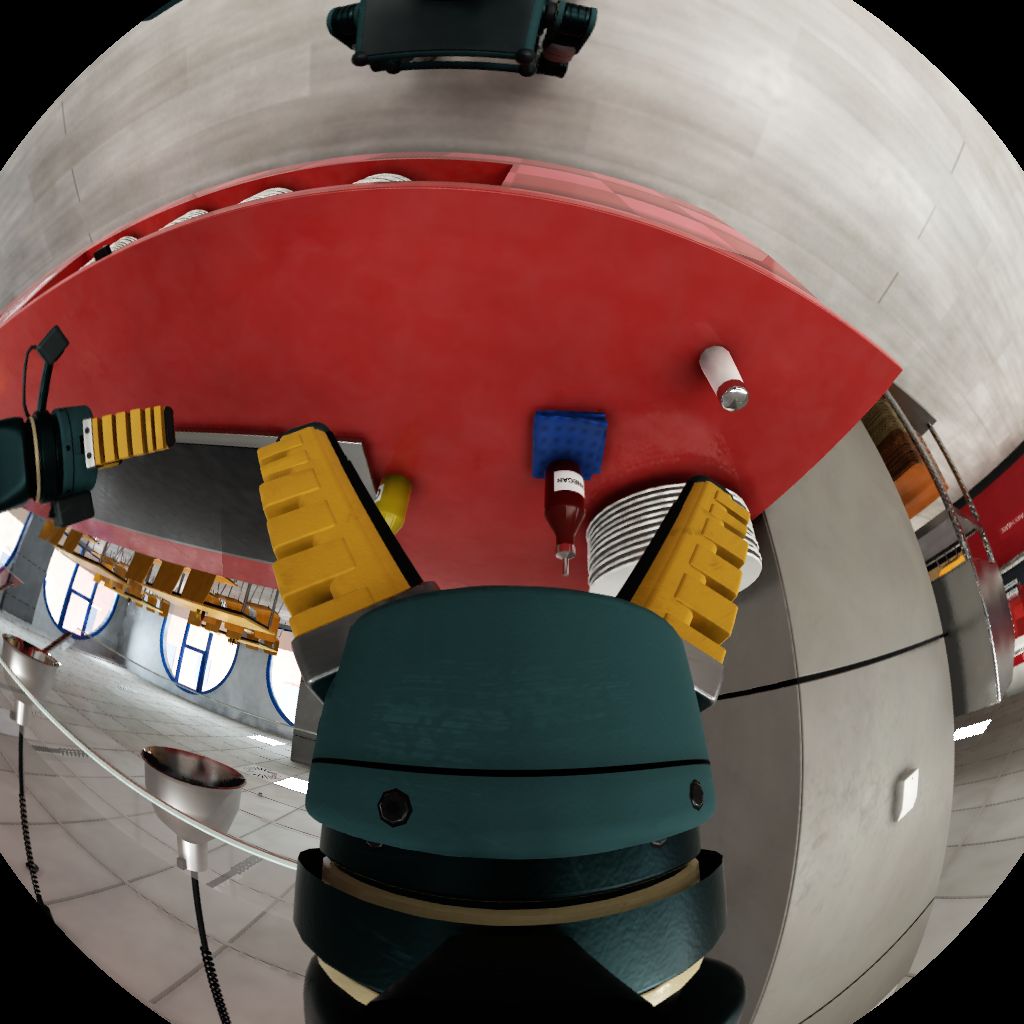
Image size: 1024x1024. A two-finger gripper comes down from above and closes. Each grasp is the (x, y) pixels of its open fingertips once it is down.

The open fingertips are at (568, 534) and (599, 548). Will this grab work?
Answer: No

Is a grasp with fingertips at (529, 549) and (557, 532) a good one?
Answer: No

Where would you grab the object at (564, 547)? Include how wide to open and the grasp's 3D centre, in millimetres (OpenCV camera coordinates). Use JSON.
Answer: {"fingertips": [[550, 542], [580, 555]], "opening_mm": 52, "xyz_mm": [64, 44, 430]}

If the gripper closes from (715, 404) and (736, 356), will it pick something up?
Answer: Yes

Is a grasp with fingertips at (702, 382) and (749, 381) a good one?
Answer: Yes

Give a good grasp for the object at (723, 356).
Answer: [[704, 391], [748, 369]]

